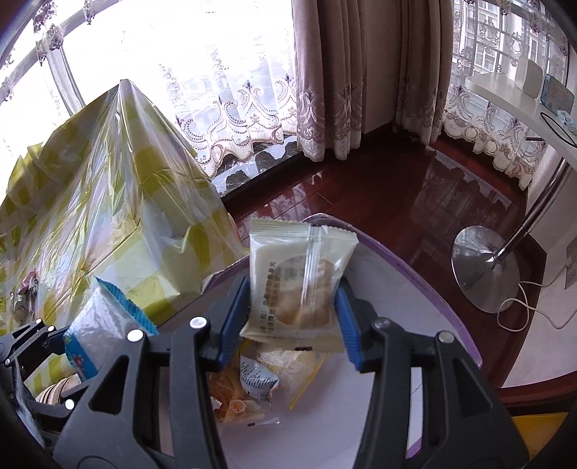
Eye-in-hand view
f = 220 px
Estimate how far from the lens the grey-white pouch at column 257, row 376 is. 19.6 cm
What is the depth value of the dark red wooden floor at column 397, row 187? 111.3 cm
Figure out whether the pale cream wrapped biscuit packet at column 298, row 281 or the box at column 414, row 289 is nearer the camera. the pale cream wrapped biscuit packet
For this image, determine the depth of the surface at column 287, row 162. 113.4 cm
How much extra depth does the surface at column 388, row 71 have over the surface at column 180, row 345? 88.0 cm
Estimate the camera's range to the surface at column 250, row 131. 100.2 cm
The surface at column 360, row 391 vs the surface at column 299, row 206, which is nearer the lens? the surface at column 360, row 391
